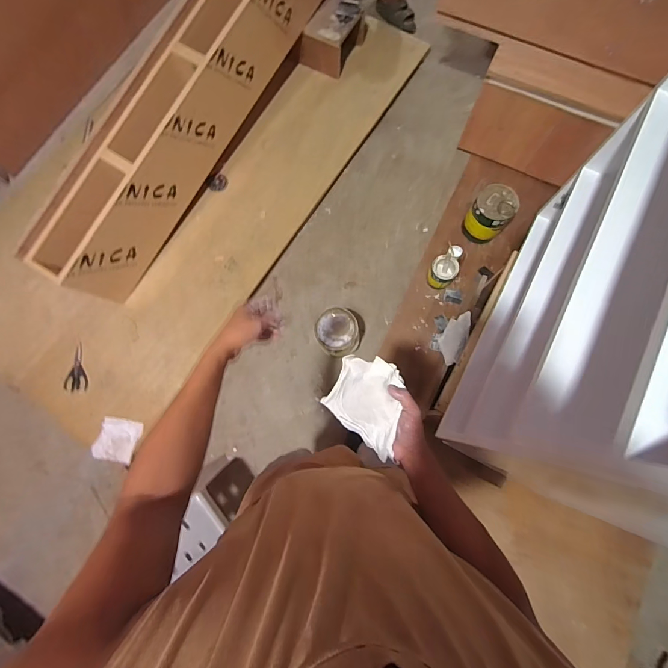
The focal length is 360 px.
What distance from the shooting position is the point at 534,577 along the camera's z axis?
1.29 meters

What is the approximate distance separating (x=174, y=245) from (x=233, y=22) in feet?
2.82

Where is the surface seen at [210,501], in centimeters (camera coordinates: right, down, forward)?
(-36.8, 50.1, 106.5)

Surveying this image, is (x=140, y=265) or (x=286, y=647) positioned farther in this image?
(x=140, y=265)

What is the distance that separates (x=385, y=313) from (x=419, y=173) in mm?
717

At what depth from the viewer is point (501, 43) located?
133.4cm

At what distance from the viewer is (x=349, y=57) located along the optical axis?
179.0 centimetres

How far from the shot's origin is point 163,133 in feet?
4.18

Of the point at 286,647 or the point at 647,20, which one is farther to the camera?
the point at 647,20

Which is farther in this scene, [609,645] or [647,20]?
[609,645]

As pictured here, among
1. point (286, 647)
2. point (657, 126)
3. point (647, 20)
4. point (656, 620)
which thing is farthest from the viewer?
point (656, 620)

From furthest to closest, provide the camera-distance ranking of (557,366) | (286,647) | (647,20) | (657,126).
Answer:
(647,20) > (657,126) > (557,366) > (286,647)

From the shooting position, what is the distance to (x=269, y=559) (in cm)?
27.9

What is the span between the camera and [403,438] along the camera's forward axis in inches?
21.90

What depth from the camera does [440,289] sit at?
1.54m

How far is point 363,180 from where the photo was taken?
1688 millimetres

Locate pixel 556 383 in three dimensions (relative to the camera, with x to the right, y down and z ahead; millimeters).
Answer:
(314, 69, 503)

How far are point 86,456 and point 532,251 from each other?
176.4 centimetres

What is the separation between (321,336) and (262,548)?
1.05m

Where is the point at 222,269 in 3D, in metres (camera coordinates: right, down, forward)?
(-0.485, -0.283, 1.556)

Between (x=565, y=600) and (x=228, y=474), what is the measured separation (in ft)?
4.24

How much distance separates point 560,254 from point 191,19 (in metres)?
1.52

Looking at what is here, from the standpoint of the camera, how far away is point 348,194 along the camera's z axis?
167.6 centimetres
